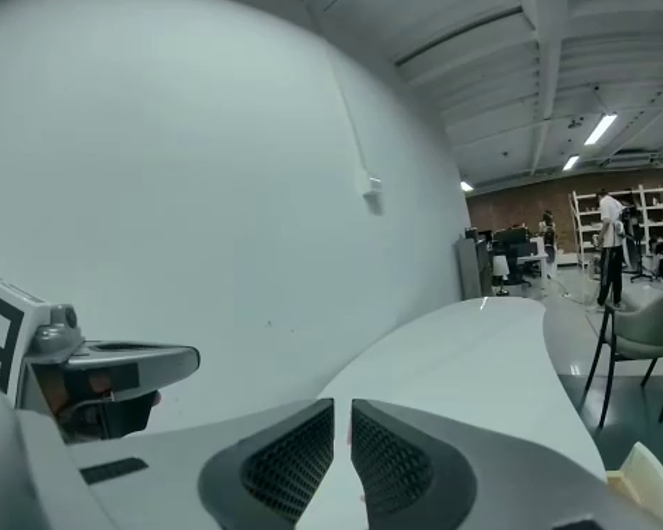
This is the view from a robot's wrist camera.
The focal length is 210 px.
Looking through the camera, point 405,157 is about 44 in away.
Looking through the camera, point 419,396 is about 16 in away.
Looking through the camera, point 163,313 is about 13 in away.
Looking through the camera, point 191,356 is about 6 in away.
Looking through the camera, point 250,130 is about 20 in away.
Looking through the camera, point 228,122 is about 19 in away.
